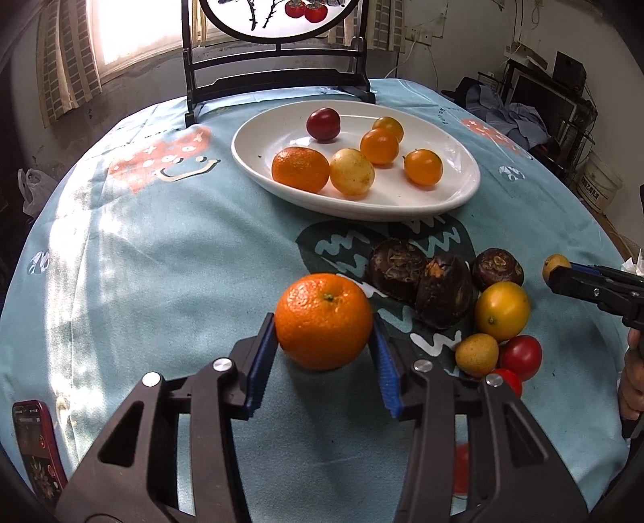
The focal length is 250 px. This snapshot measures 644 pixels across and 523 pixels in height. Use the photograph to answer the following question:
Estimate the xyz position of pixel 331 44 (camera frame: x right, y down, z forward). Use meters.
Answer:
(0.042, -0.923, 0.787)

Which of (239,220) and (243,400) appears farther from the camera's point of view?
(239,220)

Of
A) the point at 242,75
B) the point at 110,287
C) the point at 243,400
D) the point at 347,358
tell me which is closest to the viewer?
the point at 243,400

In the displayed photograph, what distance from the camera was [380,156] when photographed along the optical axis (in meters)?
0.224

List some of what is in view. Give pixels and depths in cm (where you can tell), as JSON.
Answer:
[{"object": "phone", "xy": [34, 442]}, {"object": "tablecloth", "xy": [160, 257], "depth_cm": 15.7}, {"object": "white plate", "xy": [455, 188], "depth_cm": 20.9}]

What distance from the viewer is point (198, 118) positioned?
355mm

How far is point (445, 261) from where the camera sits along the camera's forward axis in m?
0.121

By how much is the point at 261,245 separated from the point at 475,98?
1.273 meters

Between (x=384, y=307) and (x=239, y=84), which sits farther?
(x=239, y=84)

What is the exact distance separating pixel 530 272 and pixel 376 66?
1161 mm

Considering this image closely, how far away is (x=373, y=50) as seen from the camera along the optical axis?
32.69 inches

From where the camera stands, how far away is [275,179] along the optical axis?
0.574ft

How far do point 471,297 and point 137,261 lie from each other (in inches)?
9.30

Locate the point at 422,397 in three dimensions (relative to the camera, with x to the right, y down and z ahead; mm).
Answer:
(32, 46, 66)

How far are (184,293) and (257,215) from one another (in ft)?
0.275

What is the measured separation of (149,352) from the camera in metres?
0.114

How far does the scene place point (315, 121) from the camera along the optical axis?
0.247 meters

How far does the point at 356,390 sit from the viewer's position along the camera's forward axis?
0.113m
